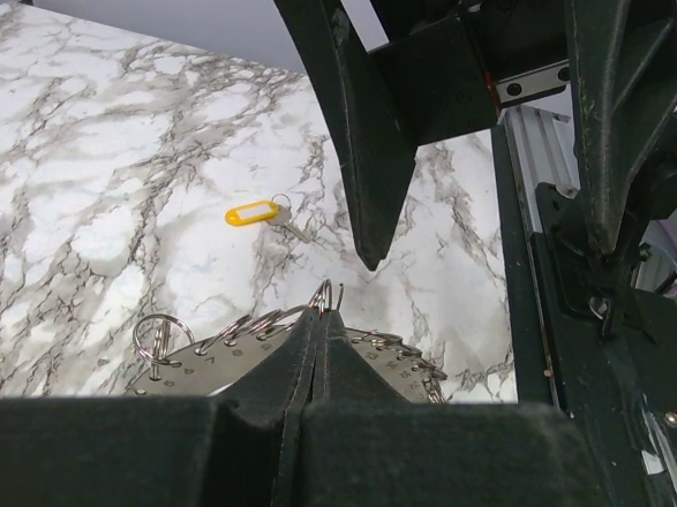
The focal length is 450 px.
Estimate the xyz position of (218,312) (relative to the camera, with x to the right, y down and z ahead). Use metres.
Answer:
(-0.086, 0.043, 0.325)

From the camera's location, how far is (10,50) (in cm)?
54.9

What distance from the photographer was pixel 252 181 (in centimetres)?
44.3

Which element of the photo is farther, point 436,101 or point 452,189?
point 452,189

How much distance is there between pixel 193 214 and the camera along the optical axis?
395mm

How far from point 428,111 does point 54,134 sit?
1.330ft

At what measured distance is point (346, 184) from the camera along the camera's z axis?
16.9cm

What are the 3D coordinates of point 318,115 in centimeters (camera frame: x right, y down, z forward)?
(-2.4, -17.0, 56.2)

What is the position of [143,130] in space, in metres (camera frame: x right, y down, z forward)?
(-0.204, -0.128, 0.474)

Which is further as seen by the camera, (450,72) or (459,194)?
(459,194)

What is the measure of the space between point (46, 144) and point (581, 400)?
1.687 ft

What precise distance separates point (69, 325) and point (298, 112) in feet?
1.197

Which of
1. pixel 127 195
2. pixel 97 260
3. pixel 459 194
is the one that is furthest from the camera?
pixel 459 194

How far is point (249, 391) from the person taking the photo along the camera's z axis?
0.081 m

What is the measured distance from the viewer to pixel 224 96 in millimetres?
557

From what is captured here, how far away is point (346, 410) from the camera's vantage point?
33mm

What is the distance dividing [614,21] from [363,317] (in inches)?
10.17

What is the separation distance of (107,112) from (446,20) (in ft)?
1.424

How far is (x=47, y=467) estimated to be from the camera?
0.030 metres

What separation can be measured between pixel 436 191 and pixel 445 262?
108 millimetres

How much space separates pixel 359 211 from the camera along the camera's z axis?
0.546ft

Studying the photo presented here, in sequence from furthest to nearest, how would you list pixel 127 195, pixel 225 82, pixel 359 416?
pixel 225 82 → pixel 127 195 → pixel 359 416

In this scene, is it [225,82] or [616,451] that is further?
[225,82]
